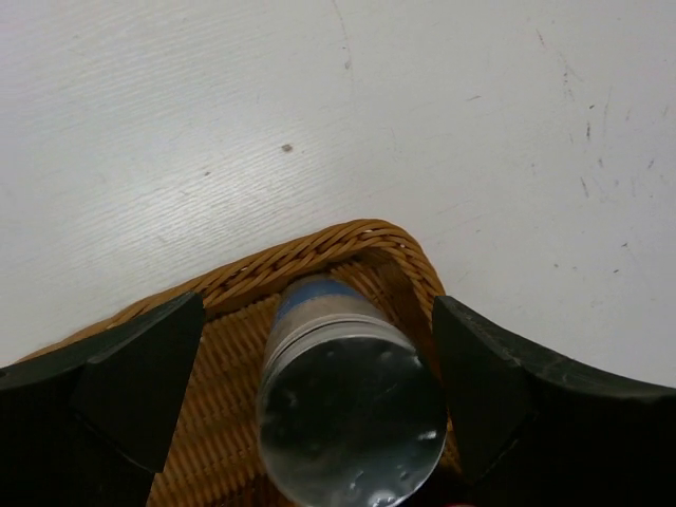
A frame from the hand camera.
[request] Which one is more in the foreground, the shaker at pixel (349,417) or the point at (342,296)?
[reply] shaker at pixel (349,417)
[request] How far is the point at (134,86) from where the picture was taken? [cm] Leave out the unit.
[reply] 26.7
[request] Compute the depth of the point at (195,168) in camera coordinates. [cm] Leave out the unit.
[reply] 27.2
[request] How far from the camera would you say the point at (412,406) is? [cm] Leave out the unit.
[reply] 12.5
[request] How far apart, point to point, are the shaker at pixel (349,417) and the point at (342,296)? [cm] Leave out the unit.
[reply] 7.7
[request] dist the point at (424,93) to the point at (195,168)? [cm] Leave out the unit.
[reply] 16.9
